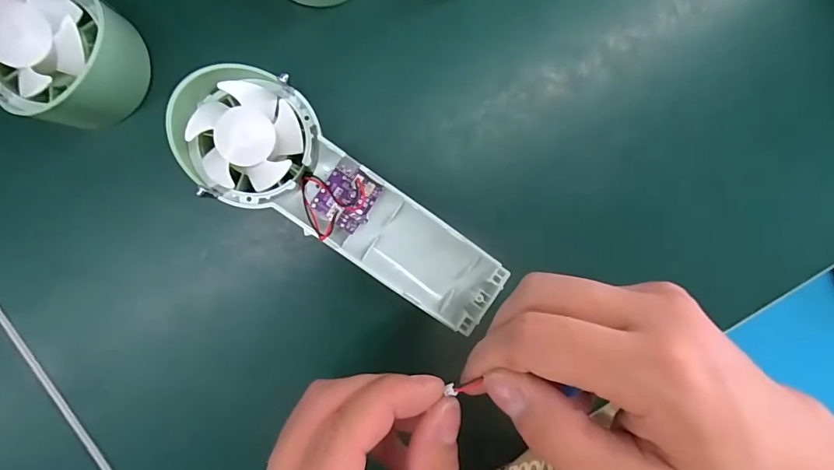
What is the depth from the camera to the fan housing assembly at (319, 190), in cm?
21.8
